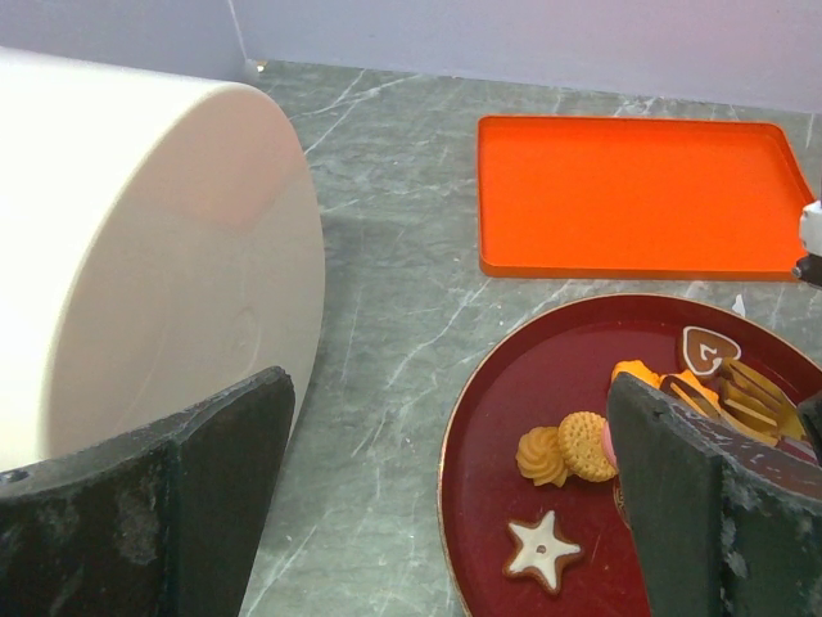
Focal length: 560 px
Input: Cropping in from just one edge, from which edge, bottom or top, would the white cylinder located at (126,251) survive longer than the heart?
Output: bottom
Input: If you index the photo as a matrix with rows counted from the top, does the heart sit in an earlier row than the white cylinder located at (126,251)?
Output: no
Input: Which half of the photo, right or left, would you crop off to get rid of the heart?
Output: right
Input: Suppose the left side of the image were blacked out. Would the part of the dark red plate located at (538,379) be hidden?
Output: no
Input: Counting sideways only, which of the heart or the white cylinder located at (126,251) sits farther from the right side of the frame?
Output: the white cylinder
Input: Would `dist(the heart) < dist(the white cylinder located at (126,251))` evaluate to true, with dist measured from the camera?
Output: no
